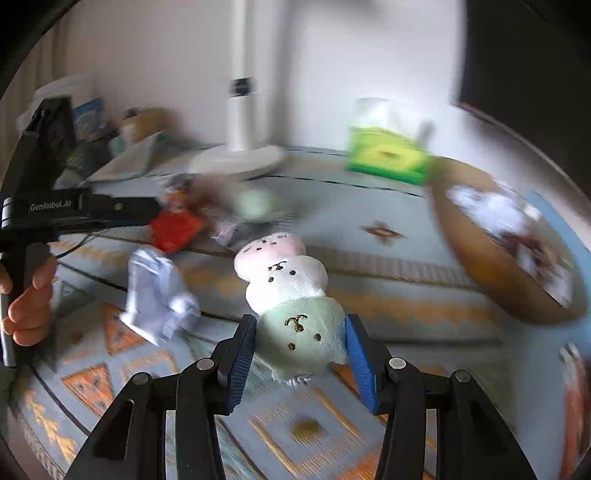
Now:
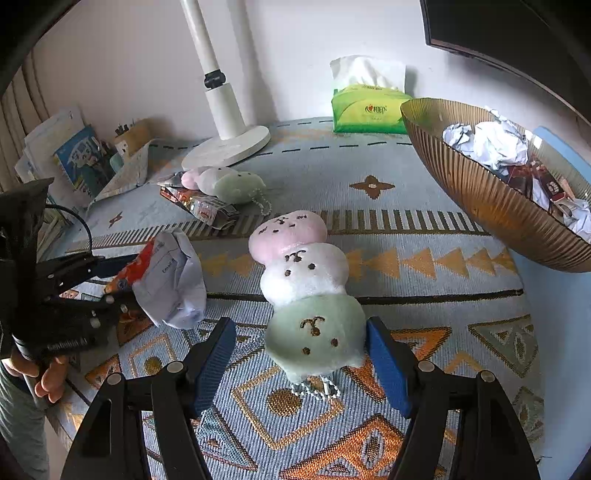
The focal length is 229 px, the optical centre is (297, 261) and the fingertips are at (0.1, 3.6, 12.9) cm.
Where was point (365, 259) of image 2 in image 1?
[374, 301]
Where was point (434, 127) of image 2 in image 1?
[441, 184]
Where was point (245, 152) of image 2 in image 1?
[258, 170]
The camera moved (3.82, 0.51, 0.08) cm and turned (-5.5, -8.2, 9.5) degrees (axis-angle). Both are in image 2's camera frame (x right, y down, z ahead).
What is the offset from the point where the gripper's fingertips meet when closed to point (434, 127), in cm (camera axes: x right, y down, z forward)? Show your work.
Same point in image 1: (441, 184)
Lens distortion: too large to triangulate
Depth by eye ≈ 20.0 cm
Right of the camera ≈ 16.1 cm
Down from the camera ≈ -15.9 cm
Offset = (right, down, depth) - fingertips = (16.1, -15.9, 20.0) - (0.1, 3.6, 12.9) = (16.0, -19.5, 7.1) cm
Is that point where the fingertips would close? no
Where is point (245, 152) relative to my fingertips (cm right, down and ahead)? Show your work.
Same point in image 1: (258, 170)
Lens distortion: too large to triangulate
Depth by eye ≈ 28.8 cm
Right of the camera ≈ -7.3 cm
Down from the camera ≈ -15.3 cm
Offset = (right, down, depth) - fingertips = (-7.3, -15.3, 28.8) - (0.1, 3.6, 12.9) = (-7.4, -18.9, 15.9) cm
Is that point where the fingertips would close? no
